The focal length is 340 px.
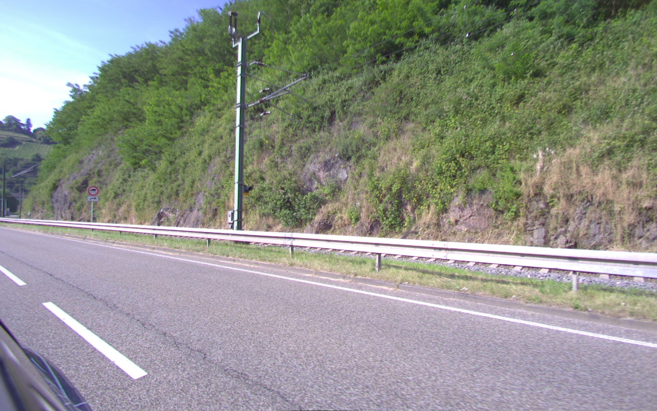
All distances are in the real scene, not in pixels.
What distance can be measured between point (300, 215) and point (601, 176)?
48.2 ft

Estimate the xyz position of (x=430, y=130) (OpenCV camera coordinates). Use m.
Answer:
(5.56, -3.74, 17.78)

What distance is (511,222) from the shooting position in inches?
532

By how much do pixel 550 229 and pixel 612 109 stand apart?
5.08 metres

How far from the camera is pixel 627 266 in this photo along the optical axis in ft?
14.7

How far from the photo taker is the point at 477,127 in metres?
15.8

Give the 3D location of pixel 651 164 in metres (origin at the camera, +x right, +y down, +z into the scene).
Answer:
(10.77, -1.26, 11.21)

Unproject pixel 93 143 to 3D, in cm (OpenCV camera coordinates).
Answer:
(-3260, -842, 4839)

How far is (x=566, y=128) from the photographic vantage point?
43.8 ft

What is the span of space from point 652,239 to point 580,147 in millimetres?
3700

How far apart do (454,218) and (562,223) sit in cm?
400

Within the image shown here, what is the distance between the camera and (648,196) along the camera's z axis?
1095cm

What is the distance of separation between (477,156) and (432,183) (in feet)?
7.25

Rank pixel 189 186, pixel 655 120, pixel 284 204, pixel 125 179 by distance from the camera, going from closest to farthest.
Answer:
pixel 655 120
pixel 284 204
pixel 189 186
pixel 125 179

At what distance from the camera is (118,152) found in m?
43.7

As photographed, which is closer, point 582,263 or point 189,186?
point 582,263

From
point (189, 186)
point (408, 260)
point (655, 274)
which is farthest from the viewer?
point (189, 186)

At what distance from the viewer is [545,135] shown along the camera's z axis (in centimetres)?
1332

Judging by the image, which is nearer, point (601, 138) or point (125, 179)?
point (601, 138)

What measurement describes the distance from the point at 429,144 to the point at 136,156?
104 feet

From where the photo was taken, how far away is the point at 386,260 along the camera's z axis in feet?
34.7

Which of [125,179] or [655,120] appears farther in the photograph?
[125,179]

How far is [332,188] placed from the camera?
20.6 metres
